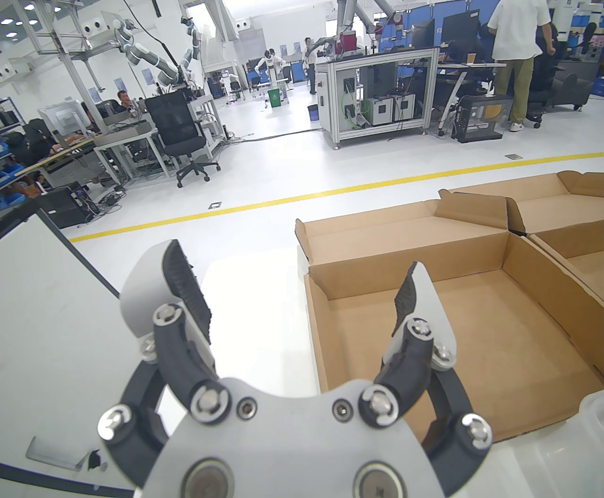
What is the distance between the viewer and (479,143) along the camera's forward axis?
8.049 feet

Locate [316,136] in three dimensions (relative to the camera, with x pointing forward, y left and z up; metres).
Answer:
(3.531, -0.358, 1.820)

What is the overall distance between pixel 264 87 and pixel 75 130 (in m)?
4.470

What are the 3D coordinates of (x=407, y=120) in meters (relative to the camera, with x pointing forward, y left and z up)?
(2.910, -1.506, 1.740)

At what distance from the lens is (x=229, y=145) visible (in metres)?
3.992

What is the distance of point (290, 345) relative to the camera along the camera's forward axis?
1.083 feet

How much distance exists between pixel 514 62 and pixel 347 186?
2.342 meters

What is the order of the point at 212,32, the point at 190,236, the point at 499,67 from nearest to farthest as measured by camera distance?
the point at 190,236
the point at 499,67
the point at 212,32

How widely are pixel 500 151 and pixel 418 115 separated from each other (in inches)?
45.68

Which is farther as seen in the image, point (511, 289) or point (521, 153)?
point (521, 153)

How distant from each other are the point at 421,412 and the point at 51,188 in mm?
4201

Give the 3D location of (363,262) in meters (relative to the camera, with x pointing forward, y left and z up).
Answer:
(0.343, -0.105, -0.016)

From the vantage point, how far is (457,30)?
227.2 cm

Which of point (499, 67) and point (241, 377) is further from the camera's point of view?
point (499, 67)

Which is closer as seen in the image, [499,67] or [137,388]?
[137,388]

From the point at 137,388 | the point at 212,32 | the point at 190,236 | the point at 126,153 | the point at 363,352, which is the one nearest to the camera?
the point at 137,388

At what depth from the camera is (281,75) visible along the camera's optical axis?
5728 mm

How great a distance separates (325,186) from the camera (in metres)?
2.278

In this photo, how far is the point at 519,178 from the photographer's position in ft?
1.688

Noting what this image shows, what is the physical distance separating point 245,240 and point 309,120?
132.39 inches

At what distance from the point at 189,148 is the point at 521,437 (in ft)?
11.352

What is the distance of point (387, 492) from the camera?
4.6 centimetres

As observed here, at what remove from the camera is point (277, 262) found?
0.471 metres
